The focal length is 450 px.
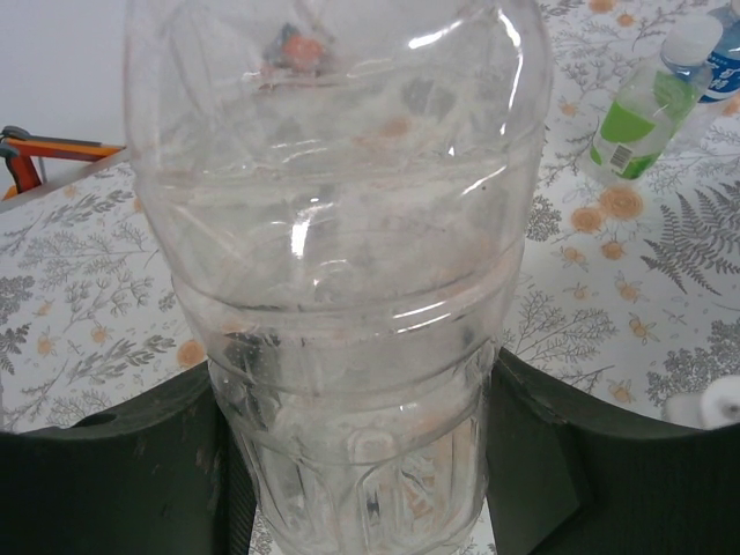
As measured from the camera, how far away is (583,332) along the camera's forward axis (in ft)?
1.311

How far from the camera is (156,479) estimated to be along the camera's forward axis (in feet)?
0.225

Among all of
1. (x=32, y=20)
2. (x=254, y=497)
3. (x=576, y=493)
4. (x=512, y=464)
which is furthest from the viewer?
(x=32, y=20)

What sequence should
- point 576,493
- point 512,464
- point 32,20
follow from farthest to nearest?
point 32,20 → point 512,464 → point 576,493

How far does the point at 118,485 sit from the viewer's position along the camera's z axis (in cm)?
5.9

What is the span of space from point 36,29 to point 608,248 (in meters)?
0.605

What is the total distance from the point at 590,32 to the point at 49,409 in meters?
0.733

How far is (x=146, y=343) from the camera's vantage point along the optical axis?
44.7 cm

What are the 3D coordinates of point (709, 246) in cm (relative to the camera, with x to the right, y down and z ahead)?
(32.1, -3.0, 41.9)

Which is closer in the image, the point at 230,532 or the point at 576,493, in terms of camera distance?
the point at 576,493

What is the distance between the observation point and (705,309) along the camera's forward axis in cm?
39.5

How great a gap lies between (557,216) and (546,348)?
0.139 m

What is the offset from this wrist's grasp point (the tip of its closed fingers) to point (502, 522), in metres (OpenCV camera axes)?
(0.030, 0.037, -0.047)

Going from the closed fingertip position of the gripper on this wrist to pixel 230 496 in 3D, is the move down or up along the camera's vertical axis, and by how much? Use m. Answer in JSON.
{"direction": "down", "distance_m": 0.031}

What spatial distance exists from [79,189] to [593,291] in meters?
0.586

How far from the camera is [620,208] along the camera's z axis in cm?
44.7

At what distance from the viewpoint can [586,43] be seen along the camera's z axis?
0.547 meters

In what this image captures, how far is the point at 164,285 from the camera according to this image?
47.4 cm

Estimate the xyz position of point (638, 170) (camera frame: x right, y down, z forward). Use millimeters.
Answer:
(256, -101, 420)

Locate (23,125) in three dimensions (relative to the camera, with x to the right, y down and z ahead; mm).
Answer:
(-396, -177, 520)

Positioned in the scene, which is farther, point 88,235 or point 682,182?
point 88,235

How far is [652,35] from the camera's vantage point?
54.0 cm

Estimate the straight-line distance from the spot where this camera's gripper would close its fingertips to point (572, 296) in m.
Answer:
0.326

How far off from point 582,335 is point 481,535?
187 mm

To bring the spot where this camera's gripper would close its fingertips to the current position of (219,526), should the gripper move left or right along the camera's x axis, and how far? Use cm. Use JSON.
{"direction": "left", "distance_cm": 3.2}

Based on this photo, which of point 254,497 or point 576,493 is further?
point 254,497

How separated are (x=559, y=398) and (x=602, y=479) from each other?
0.031 meters
